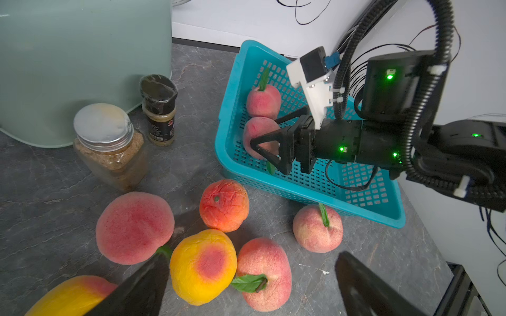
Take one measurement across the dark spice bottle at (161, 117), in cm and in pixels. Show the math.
True size ≈ 10.3 cm
Edge pixels: (156, 74), (165, 144)
Size in pixels = √((165 - 156)² + (144 - 74)²) = 71 px
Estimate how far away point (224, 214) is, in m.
0.227
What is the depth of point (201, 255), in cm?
19.3
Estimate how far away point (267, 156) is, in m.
0.280
